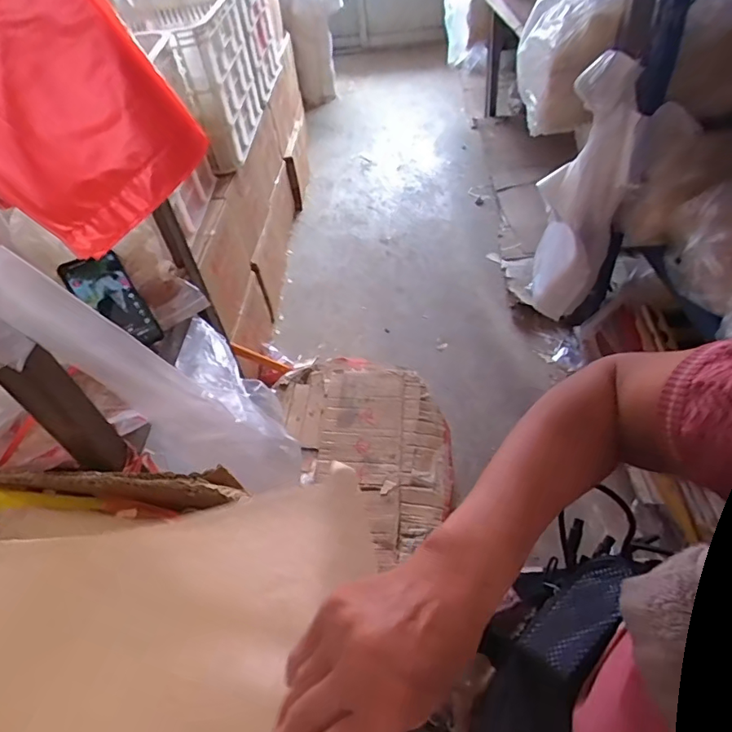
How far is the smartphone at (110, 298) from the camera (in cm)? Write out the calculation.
Edge pixels: (92, 259), (146, 345)
Real span across the line of sight ≈ 14.0 cm
Span in pixels = √((146 − 92)² + (345 − 259)²) = 102 px
Focal length ≈ 500 px
Distance from the camera = focal length × real span / span in pixels = 500 × 14.0 / 102 = 68.6 cm
